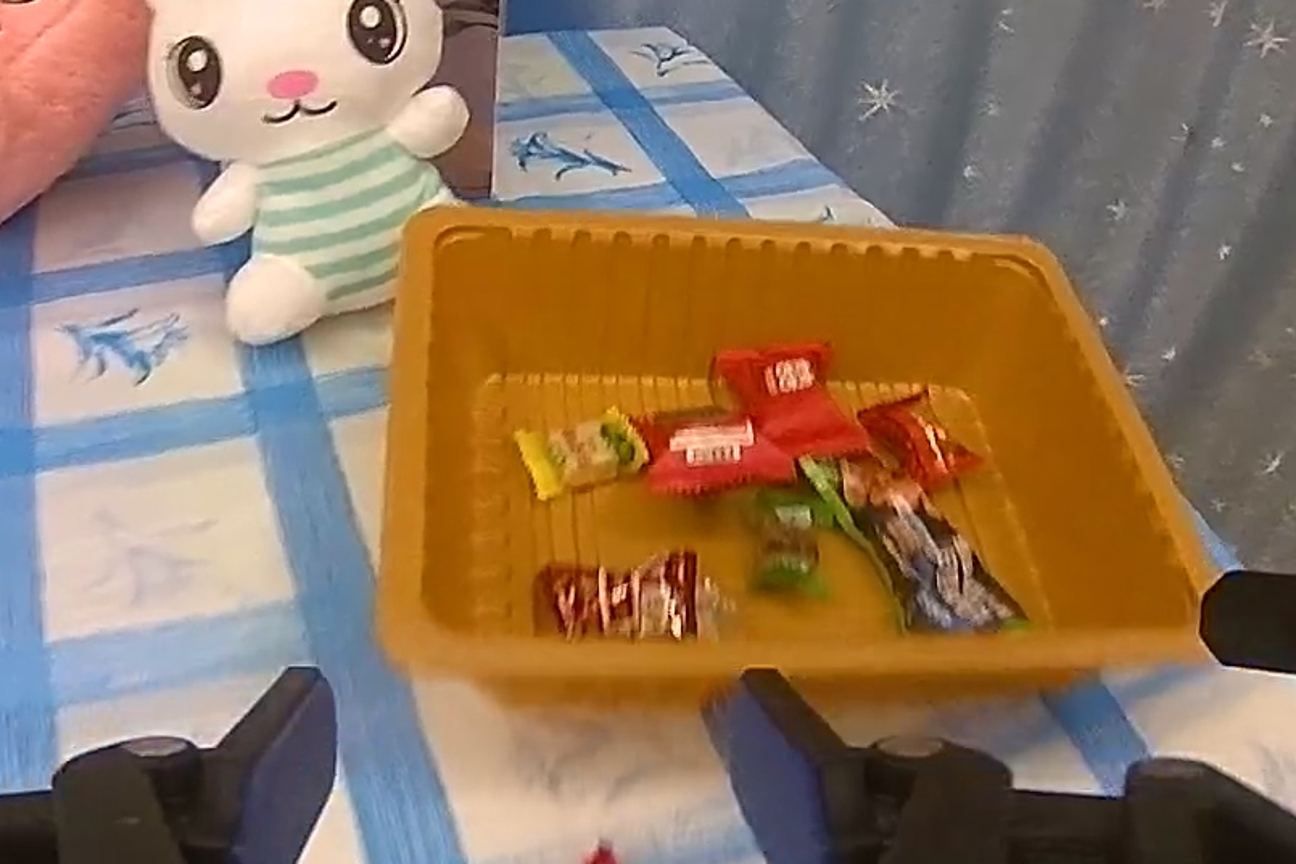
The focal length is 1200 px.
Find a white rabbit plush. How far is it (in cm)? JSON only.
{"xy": [292, 63], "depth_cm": 45.2}
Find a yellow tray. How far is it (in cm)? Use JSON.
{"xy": [525, 317], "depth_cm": 48.3}
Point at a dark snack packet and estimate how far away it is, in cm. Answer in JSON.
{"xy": [908, 433], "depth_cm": 46.4}
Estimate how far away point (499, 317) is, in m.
0.48
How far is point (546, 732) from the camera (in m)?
0.38
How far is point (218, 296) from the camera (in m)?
0.53
